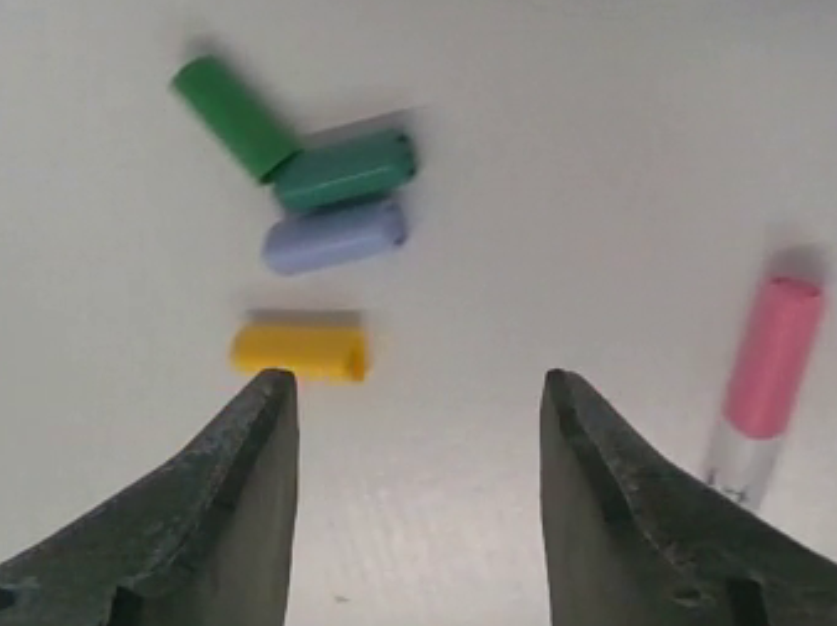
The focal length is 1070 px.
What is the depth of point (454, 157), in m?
0.225
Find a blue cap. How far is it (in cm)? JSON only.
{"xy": [318, 241], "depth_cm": 23.1}
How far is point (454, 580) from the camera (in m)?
0.252
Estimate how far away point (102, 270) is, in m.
0.264
